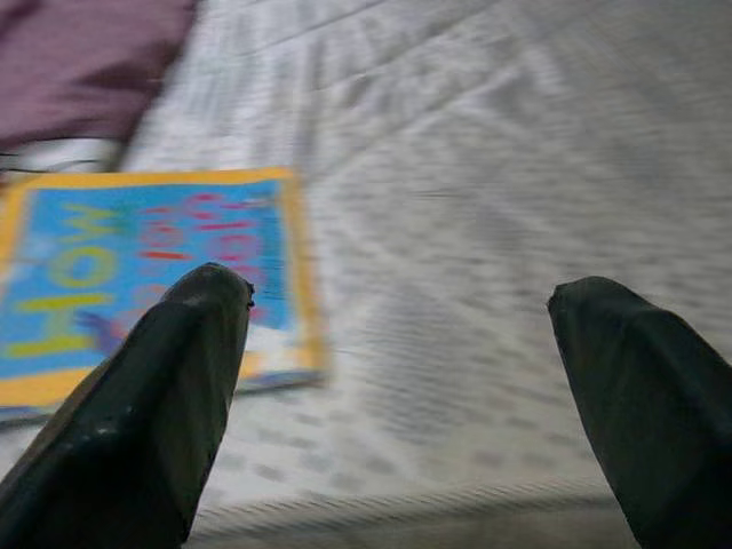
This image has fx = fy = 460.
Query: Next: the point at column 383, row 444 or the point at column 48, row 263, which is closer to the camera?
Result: The point at column 383, row 444
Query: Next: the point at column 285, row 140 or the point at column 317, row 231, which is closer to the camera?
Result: The point at column 317, row 231
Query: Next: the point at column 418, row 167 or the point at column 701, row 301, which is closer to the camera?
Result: The point at column 701, row 301
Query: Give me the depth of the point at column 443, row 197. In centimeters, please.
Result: 36.1 cm
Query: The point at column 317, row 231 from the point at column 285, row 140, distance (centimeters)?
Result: 11.1 cm
